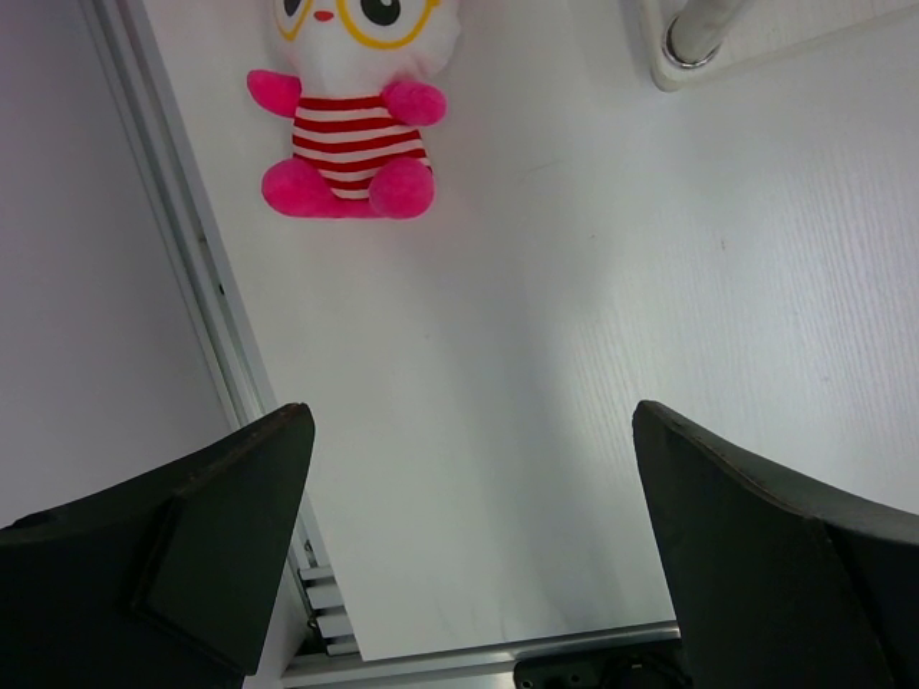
Input: sideways move needed to align with the pale off-white shelf board at (773,29)?
Output: 0.158 meters to the right.
Input: Before grasping the pink-limbed toy at (359,99), does the gripper need to go left?
Output: Yes.
Input: Estimate depth: the pink-limbed toy at (359,99).
Output: 0.324 meters.
Input: The pale off-white shelf board at (773,29) — how far ahead of the fingertips along the approach axis?
Output: 0.236 meters.
